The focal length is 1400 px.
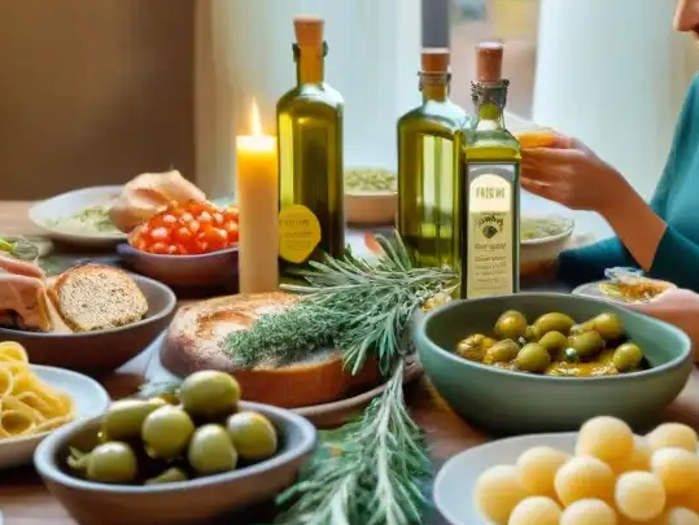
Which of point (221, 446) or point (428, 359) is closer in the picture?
point (221, 446)

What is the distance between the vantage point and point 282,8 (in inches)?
133

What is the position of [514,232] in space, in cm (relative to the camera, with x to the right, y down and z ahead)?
(20, -4, 170)

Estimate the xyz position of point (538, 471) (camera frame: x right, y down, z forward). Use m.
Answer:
(0.15, 0.17, 1.16)

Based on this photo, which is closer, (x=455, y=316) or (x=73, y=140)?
(x=455, y=316)

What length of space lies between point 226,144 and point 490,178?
76.3 inches

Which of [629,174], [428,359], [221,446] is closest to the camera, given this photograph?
[221,446]

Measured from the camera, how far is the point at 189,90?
143 inches

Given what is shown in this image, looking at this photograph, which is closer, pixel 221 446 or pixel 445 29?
pixel 221 446

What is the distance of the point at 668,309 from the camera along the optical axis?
1577mm

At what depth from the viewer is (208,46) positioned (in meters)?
3.52

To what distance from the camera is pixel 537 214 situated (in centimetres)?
237

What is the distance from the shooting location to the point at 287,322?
1.53 metres

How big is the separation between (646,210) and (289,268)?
1.70 ft

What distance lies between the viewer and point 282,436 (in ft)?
3.90

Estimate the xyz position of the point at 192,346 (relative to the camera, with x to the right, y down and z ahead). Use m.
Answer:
(-0.17, 0.09, 1.54)

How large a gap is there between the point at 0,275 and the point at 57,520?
17.8 inches

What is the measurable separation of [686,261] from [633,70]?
133 cm

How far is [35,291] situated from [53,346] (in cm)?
9

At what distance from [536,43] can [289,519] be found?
2.89 m

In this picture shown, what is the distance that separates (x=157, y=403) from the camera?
1.17 m

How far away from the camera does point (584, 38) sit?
127 inches

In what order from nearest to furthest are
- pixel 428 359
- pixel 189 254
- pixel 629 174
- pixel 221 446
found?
pixel 221 446
pixel 428 359
pixel 189 254
pixel 629 174
